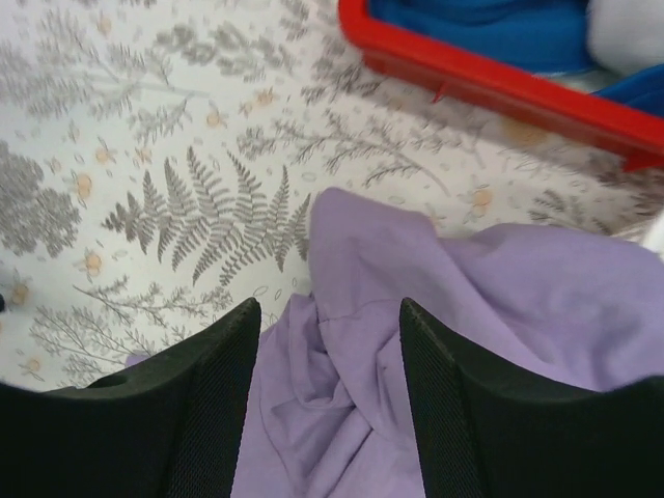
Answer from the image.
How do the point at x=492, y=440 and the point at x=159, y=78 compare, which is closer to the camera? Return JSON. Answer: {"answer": "point at x=492, y=440"}
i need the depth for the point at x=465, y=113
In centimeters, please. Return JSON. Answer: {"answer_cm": 29.8}
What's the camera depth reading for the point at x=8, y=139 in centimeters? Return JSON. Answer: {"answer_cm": 30.3}
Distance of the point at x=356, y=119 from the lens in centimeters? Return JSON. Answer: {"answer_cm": 29.9}
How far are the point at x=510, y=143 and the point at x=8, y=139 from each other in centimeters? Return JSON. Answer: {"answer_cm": 37.5}
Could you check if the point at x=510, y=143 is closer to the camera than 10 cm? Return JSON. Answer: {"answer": false}
